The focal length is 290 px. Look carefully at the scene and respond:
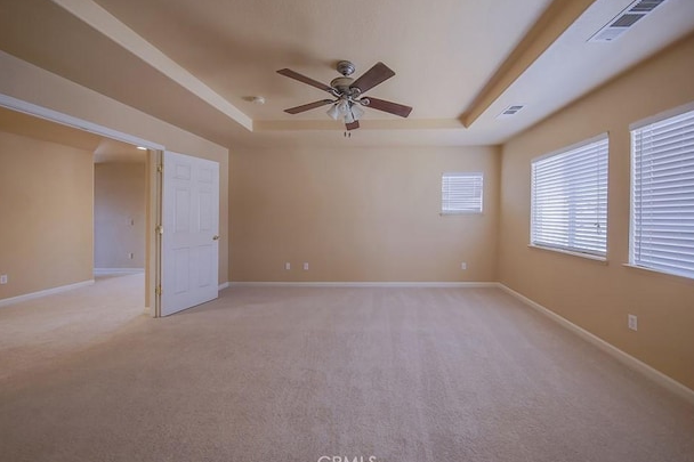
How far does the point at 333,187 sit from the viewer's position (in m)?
5.19

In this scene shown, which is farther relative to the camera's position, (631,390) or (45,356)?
(45,356)

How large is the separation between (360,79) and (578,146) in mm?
2599

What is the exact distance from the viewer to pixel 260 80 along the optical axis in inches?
116

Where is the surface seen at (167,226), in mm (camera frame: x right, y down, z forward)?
(-2337, -59, 3713)

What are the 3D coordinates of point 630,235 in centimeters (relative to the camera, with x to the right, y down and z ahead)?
(248, 4, 254)

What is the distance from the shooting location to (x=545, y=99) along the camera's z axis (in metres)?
3.05

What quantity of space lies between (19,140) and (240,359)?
5148 millimetres

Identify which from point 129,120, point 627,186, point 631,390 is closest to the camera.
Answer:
point 631,390

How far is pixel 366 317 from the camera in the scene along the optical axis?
3.65m

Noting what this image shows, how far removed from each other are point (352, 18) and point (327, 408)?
271 cm

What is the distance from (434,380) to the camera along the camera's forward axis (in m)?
2.27

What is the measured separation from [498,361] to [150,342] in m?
3.36

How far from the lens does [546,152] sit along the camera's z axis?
3748 millimetres

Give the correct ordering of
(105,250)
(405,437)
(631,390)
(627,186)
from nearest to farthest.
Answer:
(405,437) → (631,390) → (627,186) → (105,250)

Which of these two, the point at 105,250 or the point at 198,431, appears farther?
the point at 105,250

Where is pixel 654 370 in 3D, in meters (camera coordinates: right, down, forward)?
(2.44, 1.10, 2.30)

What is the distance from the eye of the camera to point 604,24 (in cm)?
183

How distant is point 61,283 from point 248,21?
18.6 feet

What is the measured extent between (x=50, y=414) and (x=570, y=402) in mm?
3466

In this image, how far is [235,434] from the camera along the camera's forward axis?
1704 millimetres

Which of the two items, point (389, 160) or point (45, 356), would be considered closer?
point (45, 356)

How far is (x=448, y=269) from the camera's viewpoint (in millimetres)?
5162
